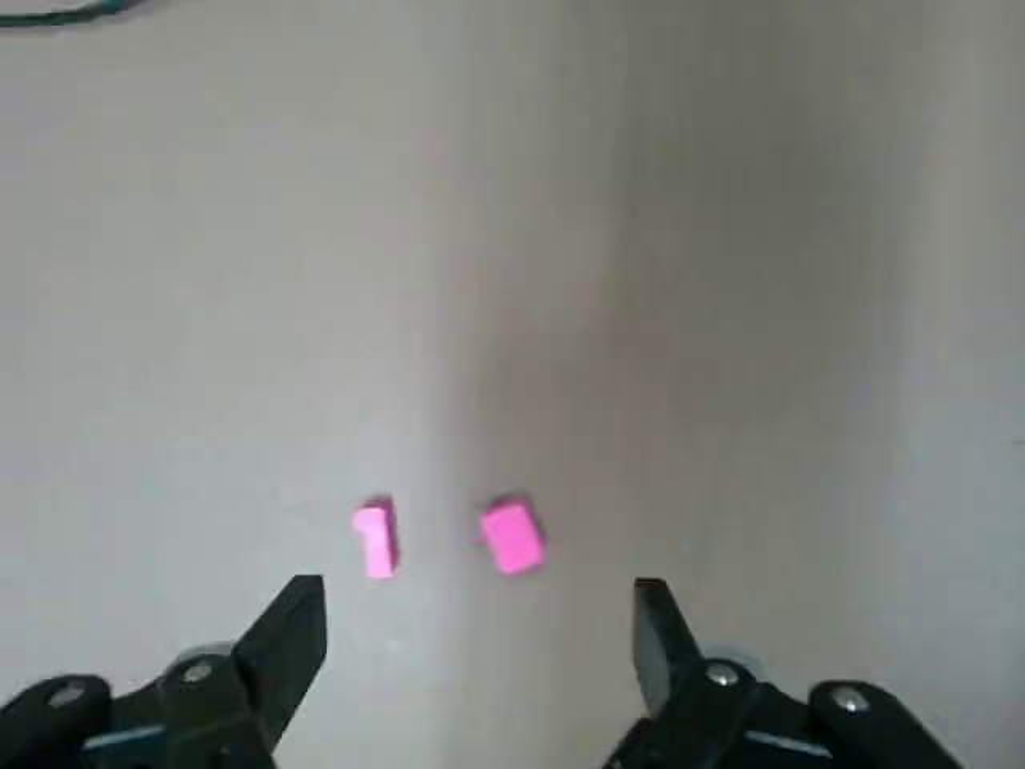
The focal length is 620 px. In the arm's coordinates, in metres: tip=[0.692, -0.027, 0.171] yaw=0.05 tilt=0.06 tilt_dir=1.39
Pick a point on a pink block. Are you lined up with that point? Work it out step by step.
Pink block: pixel (506, 524)
Going straight down, the gripper lands at: (500, 469)
Gap right in the picture ~ 0.004 m
Gap up in the picture ~ -0.026 m
Picture right, in the arm's axes = (cos(yaw), sin(yaw)) = (cos(0.05), sin(0.05)) = (0.999, 0.050)
Picture up, in the arm's axes = (-sin(yaw), cos(yaw)) = (-0.050, 0.999)
Move = gap right * picture right + gap up * picture up = 0.004 * (0.999, 0.050) + (-0.026) * (-0.050, 0.999) = (0.005, -0.026) m
Target = tip + move = (0.692, -0.027) + (0.005, -0.026) = (0.697, -0.053) m
Distance to move = sqrt(0.005**2 + (-0.026)**2) = 0.026 m
Lined up (within 0.02 m)? 0.026 >= 0.02, so no
